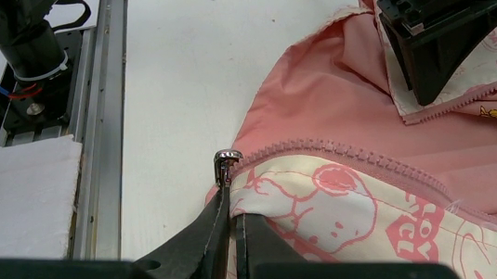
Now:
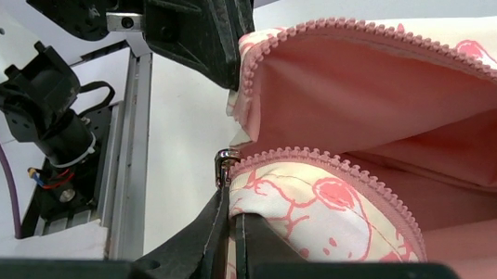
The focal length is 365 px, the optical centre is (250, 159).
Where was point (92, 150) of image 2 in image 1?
[64, 67]
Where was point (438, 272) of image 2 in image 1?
on the gripper
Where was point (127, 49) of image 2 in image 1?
out of view
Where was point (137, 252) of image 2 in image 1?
[115, 168]
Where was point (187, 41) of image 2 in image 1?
out of view
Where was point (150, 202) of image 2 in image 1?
[128, 123]
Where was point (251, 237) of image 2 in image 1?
on the gripper
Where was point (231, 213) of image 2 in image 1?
on the gripper
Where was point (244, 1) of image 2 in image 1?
out of view
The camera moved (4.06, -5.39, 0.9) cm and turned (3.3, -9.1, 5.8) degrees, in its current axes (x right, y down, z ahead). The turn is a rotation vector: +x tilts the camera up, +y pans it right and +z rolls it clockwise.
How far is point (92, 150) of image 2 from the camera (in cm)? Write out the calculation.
Match in image 1: (64, 67)
Lens distortion: small
With the camera's turn undone = (64, 67) rotated by (-3.3, 9.1, -5.8) degrees = (127, 109)
Disparity in y = 109 − 150 = -41 px
Pixels from centre = 109 − 159 = -50 px
Depth = (focal length × move down − pixels from centre × move ahead) ÷ disparity = (365 × (-5.39) − (-50) × 0.9) ÷ (-41) = (-1967.35 − (-45)) ÷ (-41) = -1922.35 ÷ (-41) = 46.9 cm
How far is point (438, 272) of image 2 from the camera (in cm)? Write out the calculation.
Match in image 1: it moves with the camera, so can't triangulate
Estimated depth ≈ 3.5 cm
